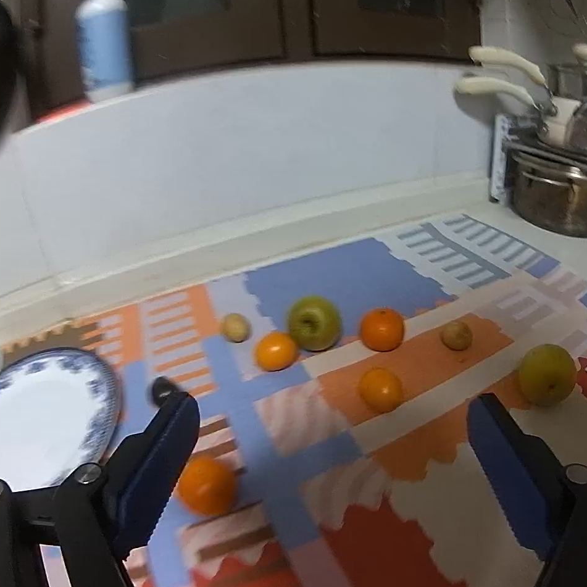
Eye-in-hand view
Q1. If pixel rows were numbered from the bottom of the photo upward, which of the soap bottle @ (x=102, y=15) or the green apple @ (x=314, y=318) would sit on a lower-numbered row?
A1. the green apple

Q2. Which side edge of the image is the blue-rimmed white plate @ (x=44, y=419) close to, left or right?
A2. left

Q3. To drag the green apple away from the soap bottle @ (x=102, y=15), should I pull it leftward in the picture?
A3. no

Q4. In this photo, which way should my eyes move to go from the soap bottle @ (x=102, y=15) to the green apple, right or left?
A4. right

